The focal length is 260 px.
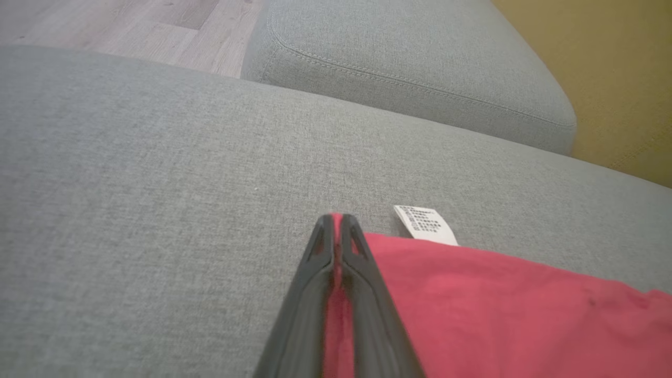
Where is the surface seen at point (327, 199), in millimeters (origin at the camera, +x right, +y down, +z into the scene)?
(-5, -1, 144)

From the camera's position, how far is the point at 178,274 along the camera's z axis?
4.13 inches

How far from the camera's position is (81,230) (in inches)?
4.15

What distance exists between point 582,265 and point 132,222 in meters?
0.256

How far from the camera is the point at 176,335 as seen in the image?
0.093 m

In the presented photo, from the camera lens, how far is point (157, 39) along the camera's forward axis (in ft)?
2.531

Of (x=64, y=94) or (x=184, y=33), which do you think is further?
(x=184, y=33)

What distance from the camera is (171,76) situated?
179 mm

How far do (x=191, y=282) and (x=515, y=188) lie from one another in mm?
219

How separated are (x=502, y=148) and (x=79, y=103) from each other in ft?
1.020

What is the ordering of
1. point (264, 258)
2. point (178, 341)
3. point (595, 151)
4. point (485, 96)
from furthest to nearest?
point (595, 151)
point (485, 96)
point (264, 258)
point (178, 341)

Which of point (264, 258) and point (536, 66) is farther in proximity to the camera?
point (536, 66)

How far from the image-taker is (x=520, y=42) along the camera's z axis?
0.495m

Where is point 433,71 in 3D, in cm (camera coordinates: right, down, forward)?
(13.5, -17.9, 34.9)

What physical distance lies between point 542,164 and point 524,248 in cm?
11.4

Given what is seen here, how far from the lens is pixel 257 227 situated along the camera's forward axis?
12.5 cm

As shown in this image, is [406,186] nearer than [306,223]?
No

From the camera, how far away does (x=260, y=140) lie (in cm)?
16.0

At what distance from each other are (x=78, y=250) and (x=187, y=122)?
88 millimetres

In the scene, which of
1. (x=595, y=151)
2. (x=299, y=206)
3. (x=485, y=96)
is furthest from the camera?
(x=595, y=151)

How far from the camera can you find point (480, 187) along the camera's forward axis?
18.3 cm

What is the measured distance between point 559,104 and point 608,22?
18.5cm

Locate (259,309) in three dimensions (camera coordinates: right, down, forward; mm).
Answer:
(-32, 45, 105)
